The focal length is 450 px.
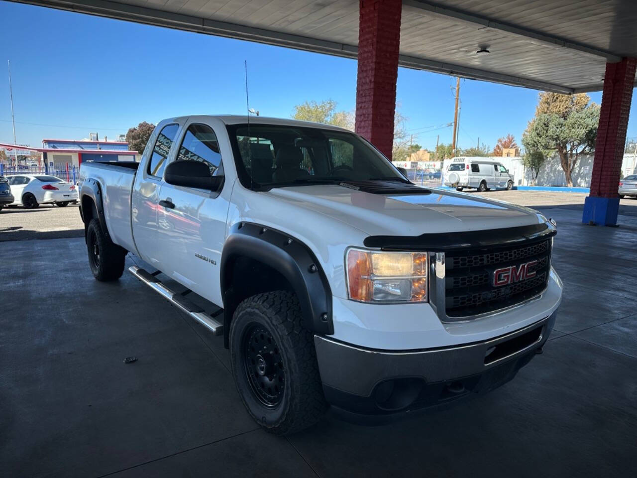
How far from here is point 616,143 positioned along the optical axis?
1298 centimetres

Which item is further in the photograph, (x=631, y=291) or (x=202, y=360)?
(x=631, y=291)

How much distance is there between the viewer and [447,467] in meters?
2.33

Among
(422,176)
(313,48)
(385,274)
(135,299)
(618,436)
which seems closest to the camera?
(385,274)

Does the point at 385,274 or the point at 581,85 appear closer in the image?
the point at 385,274

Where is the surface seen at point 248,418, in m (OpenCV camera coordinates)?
(-0.43, 1.10, 2.75)

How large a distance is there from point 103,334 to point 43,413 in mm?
1250

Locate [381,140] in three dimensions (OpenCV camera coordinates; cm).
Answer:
(113, -175, 800)

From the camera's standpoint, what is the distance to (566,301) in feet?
17.1

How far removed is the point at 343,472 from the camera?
2.28 metres

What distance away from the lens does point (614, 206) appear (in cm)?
1315

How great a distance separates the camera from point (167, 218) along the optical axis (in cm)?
354

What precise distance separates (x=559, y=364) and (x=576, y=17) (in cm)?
890

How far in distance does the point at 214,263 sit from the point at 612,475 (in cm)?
252

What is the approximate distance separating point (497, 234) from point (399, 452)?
50.8 inches

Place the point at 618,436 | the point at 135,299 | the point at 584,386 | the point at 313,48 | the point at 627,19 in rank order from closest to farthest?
the point at 618,436 < the point at 584,386 < the point at 135,299 < the point at 627,19 < the point at 313,48

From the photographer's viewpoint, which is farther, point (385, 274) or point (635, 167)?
point (635, 167)

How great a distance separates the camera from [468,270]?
2.17 meters

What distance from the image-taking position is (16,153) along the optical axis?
58562 millimetres

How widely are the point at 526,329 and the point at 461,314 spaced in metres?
0.46

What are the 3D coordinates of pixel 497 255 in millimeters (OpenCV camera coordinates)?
(915, 82, 2285)

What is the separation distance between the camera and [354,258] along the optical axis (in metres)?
2.02

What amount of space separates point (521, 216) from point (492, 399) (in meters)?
1.32
